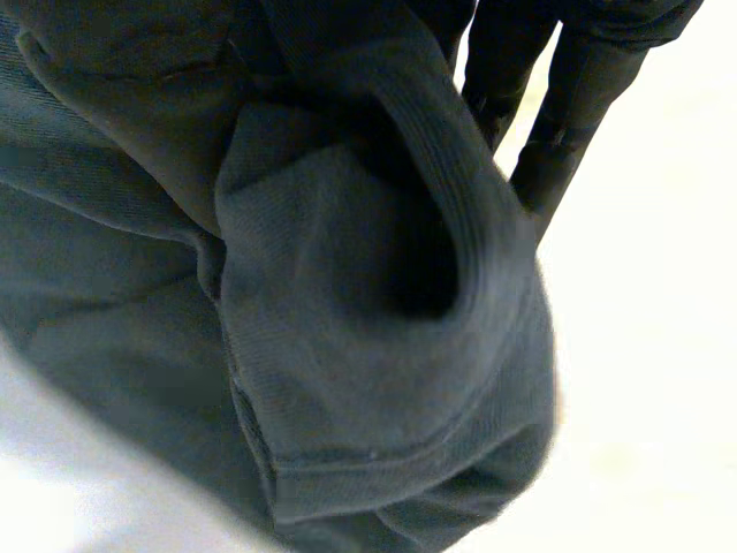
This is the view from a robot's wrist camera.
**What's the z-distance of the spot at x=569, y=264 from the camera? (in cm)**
50.7 centimetres

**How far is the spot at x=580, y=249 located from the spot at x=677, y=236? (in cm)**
9.3 centimetres

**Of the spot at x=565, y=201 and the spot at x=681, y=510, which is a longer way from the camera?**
the spot at x=565, y=201

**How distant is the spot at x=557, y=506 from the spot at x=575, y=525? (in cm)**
2.3 centimetres

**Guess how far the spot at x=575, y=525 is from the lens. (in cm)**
46.3 centimetres

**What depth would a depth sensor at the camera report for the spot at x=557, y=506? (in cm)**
47.2 centimetres

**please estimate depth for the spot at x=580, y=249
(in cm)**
50.5 centimetres

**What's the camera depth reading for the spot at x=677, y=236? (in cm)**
46.9 centimetres

